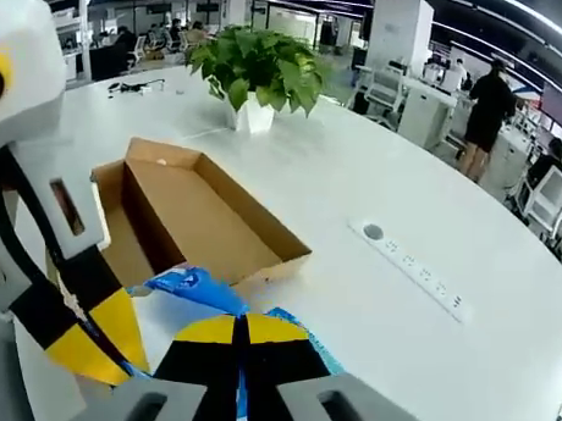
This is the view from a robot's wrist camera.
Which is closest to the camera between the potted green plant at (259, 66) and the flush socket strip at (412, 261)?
the flush socket strip
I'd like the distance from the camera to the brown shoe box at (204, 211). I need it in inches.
14.4 inches
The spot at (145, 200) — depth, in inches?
12.4 inches
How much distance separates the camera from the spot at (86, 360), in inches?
2.7 inches
